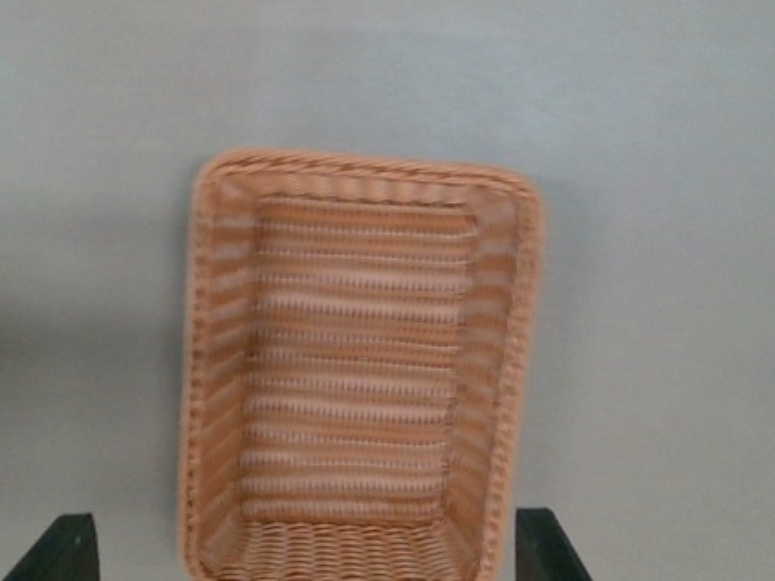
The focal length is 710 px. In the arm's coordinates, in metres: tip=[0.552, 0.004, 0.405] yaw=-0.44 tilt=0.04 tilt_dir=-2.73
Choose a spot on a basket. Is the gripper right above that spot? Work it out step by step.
Basket: pixel (363, 288)
Spot straight below the gripper: (350, 267)
Offset right in the picture: about 0.010 m
Offset up in the picture: about -0.016 m
Picture right, in the arm's axes = (cos(yaw), sin(yaw)) = (cos(-0.44), sin(-0.44)) = (0.905, -0.426)
Picture up, in the arm's axes = (-sin(yaw), cos(yaw)) = (0.426, 0.905)
Move = offset right * picture right + offset up * picture up = 0.010 * (0.905, -0.426) + (-0.016) * (0.426, 0.905) = (0.002, -0.019) m
Target = tip + move = (0.552, 0.004) + (0.002, -0.019) = (0.554, -0.015) m
Distance to move = sqrt(0.002^2 + (-0.019)^2) = 0.019 m
Lined up (within 0.02 m)? 0.019 < 0.02, so yes
